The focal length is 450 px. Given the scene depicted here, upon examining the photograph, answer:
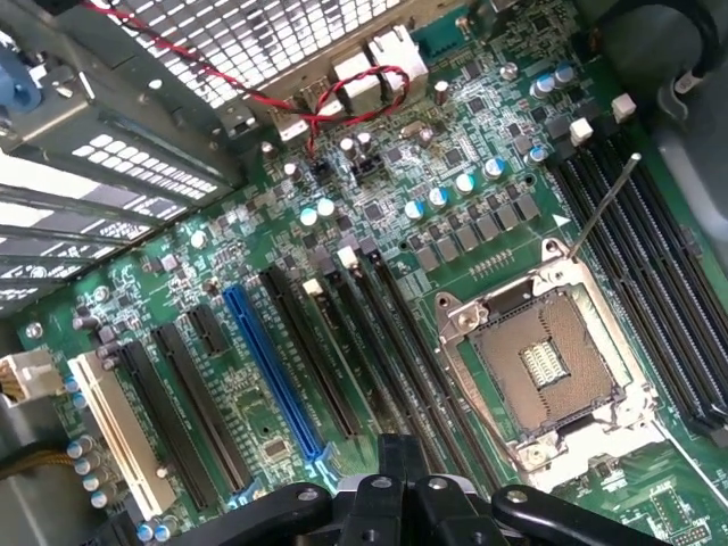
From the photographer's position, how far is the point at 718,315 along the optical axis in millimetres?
202

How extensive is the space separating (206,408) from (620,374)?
0.657 ft

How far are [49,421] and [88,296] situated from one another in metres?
0.067

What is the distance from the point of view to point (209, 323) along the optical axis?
0.217 m

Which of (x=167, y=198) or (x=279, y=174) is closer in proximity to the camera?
(x=167, y=198)

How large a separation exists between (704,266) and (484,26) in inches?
5.93

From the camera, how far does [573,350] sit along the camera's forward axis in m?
0.209

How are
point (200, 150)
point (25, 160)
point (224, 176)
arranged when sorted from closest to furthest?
point (25, 160), point (200, 150), point (224, 176)

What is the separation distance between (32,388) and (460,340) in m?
0.205

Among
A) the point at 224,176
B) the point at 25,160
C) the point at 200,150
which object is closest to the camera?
the point at 25,160

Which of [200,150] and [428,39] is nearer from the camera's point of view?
[200,150]

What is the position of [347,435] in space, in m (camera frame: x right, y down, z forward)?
(-0.007, 0.073, 0.209)

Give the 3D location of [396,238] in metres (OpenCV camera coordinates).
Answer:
(0.016, -0.019, 0.217)

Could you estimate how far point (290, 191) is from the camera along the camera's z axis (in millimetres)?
221

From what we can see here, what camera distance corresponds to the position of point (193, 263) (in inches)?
8.88

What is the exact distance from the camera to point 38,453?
21.4 centimetres

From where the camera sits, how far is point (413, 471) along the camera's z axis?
11.1 centimetres

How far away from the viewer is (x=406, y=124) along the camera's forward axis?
216 mm

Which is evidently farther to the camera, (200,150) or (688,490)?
(688,490)

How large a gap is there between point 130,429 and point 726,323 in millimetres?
286

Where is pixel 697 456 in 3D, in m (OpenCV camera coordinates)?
(0.156, 0.083, 0.206)

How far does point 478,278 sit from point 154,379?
0.168m

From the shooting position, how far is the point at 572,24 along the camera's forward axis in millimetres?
209
